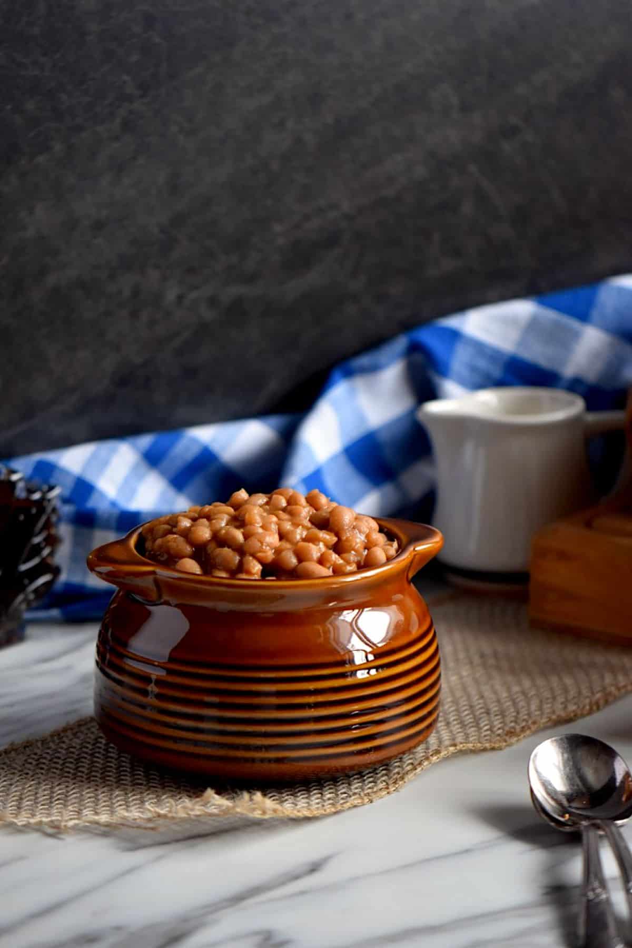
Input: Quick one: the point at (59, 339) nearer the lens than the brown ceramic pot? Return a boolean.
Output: false
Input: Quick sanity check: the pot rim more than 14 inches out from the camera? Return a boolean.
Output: true
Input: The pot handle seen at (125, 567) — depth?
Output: 27.0 inches
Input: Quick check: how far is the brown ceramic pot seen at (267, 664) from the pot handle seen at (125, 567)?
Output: 2.6 inches
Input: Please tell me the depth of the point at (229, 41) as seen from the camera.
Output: 36.0 inches
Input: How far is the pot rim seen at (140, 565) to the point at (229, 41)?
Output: 13.4 inches
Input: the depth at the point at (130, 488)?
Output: 36.4 inches
